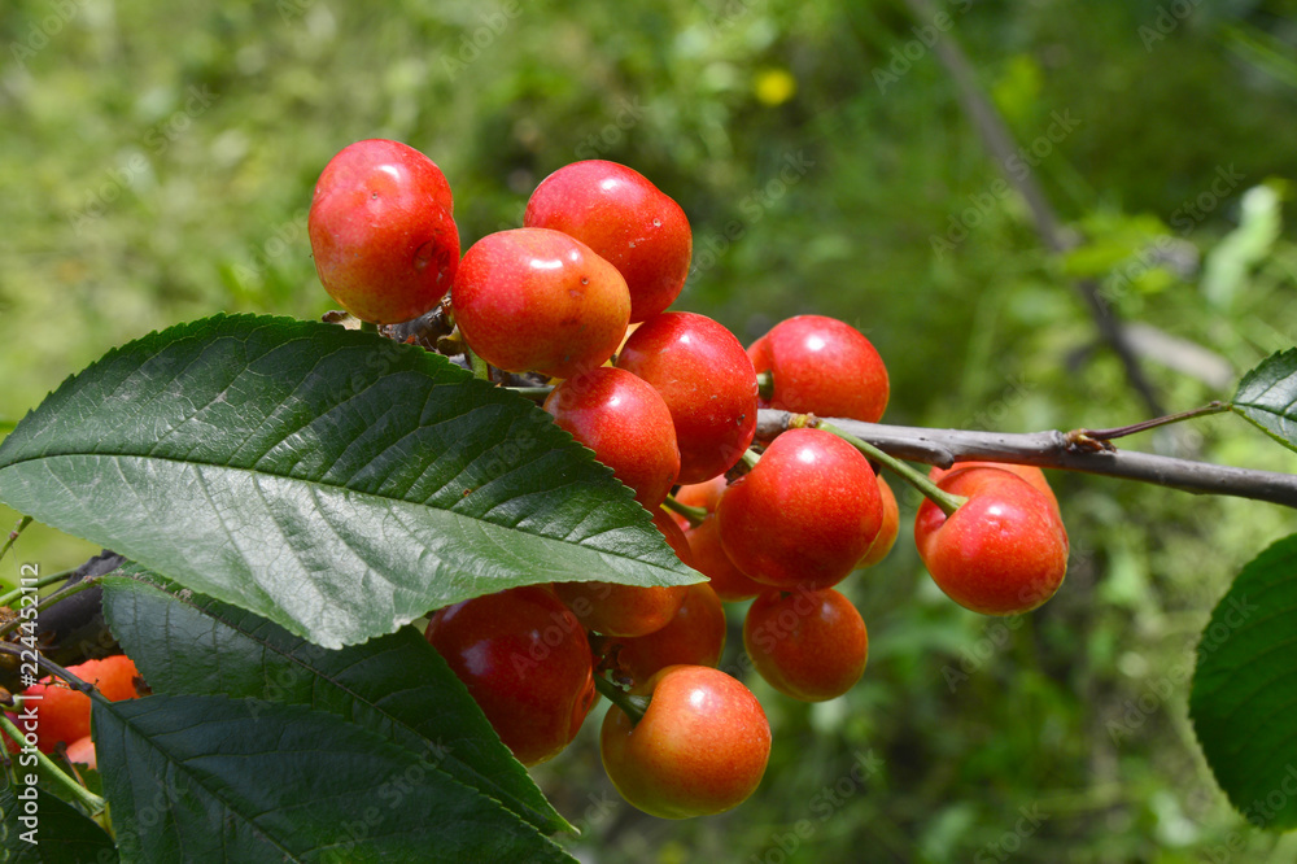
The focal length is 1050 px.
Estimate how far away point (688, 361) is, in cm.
13.9
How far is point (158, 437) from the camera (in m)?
0.12
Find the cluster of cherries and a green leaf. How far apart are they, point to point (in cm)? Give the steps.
Cluster of cherries: pixel (667, 446), depth ≈ 12.9 cm
Green leaf: pixel (318, 683), depth ≈ 12.7 cm
Gap across the image ≈ 5.1 cm
Depth gap = 12.9 - 12.7 = 0.2 cm
Distance = √(gap across the image² + depth gap²) = √(5.1² + 0.2²) = 5.1 cm
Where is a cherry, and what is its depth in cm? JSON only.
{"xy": [384, 231], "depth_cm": 12.6}
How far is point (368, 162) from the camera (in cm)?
13.0
